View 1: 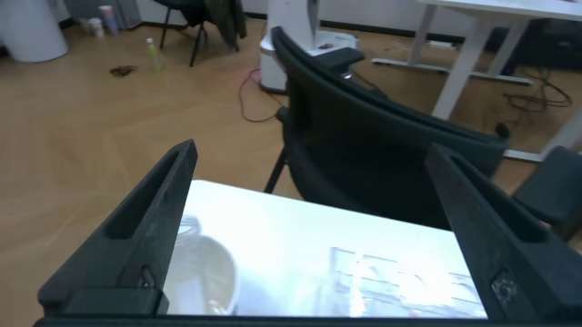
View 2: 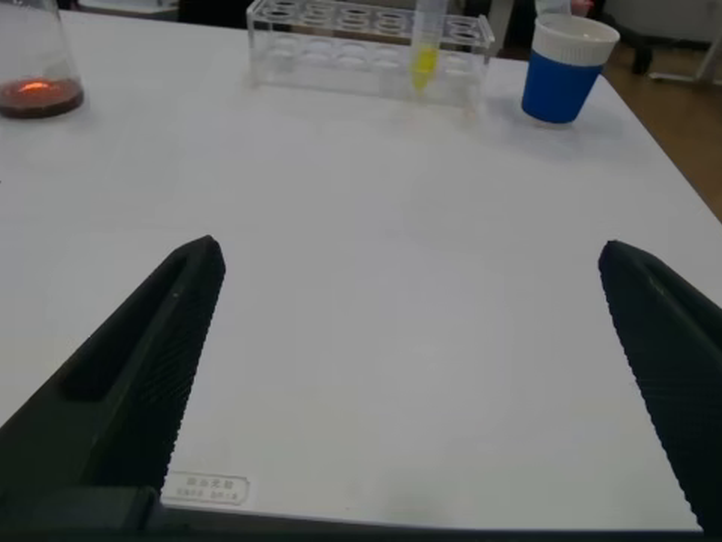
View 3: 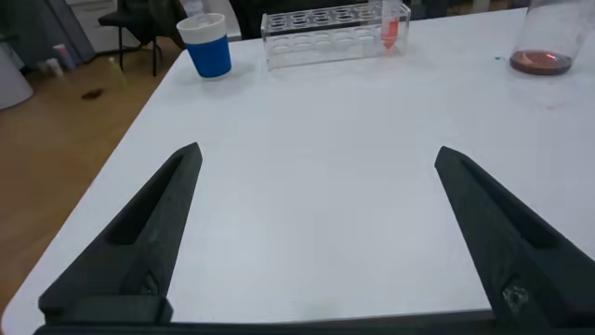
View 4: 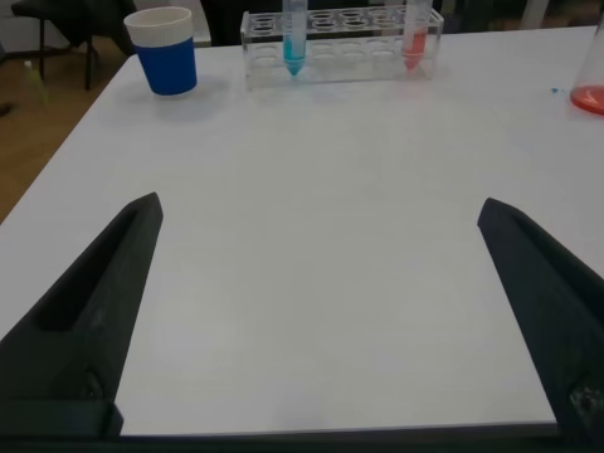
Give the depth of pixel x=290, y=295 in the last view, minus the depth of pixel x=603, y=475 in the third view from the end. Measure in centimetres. 5cm.
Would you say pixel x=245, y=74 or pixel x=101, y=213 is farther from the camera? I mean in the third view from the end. Pixel x=245, y=74.
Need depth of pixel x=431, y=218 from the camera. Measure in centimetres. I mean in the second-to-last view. Roughly 27cm.
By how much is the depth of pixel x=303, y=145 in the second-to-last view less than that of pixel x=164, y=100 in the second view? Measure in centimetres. 12cm.
